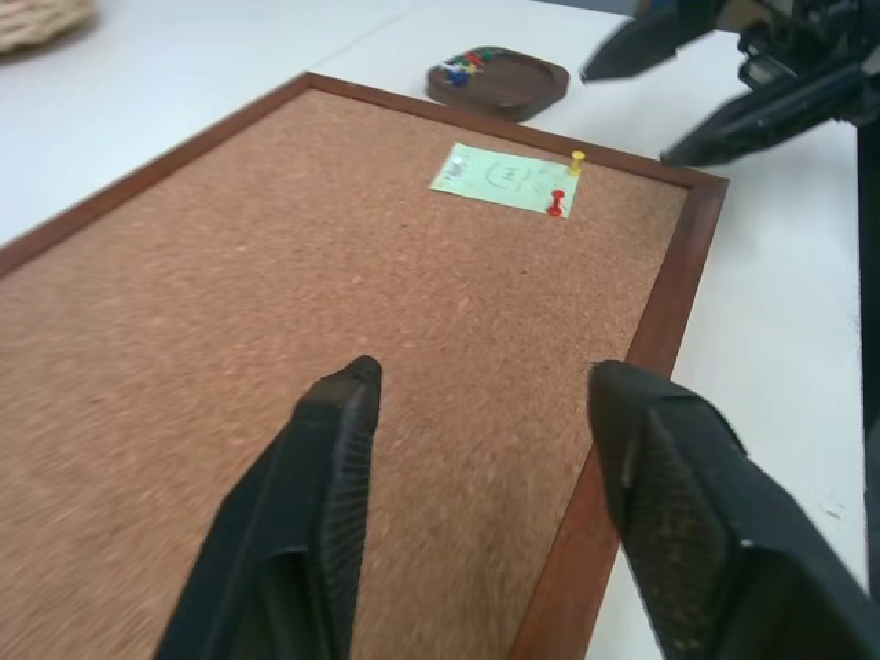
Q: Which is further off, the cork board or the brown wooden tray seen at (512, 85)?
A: brown wooden tray
